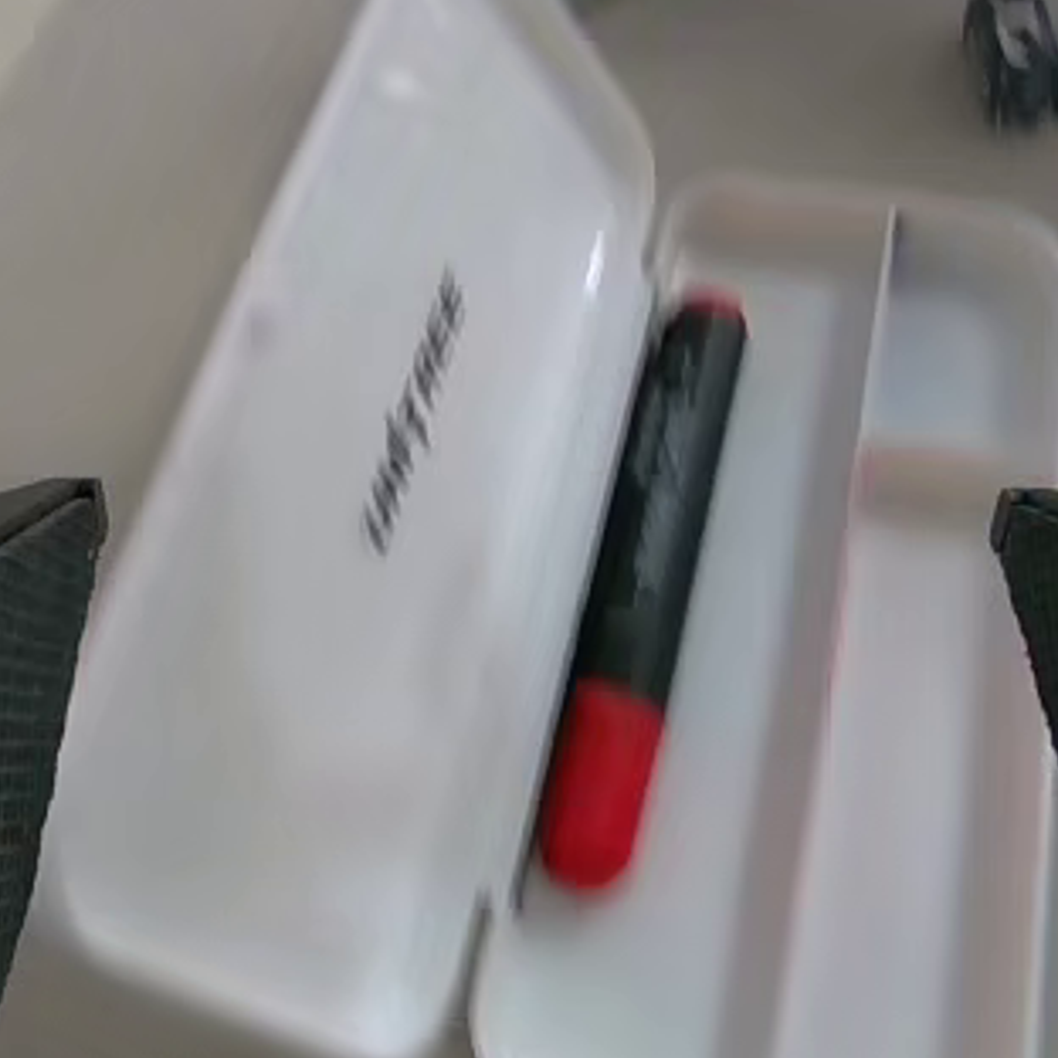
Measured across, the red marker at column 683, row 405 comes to 1.8cm.
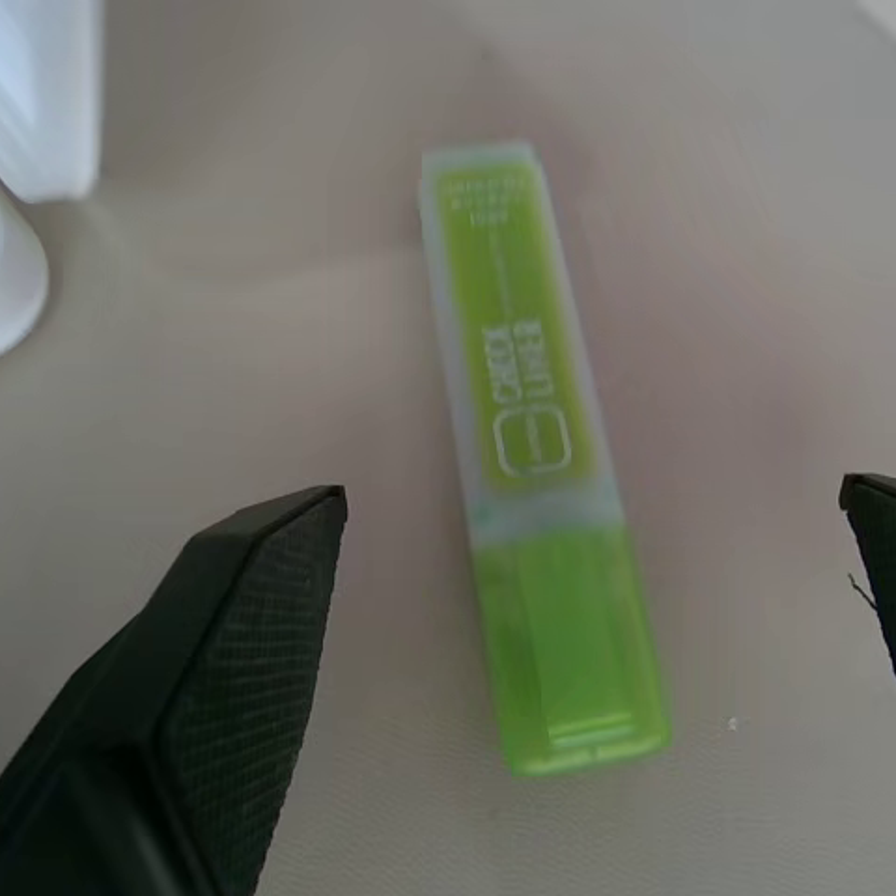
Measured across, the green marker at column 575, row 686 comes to 2.5cm.
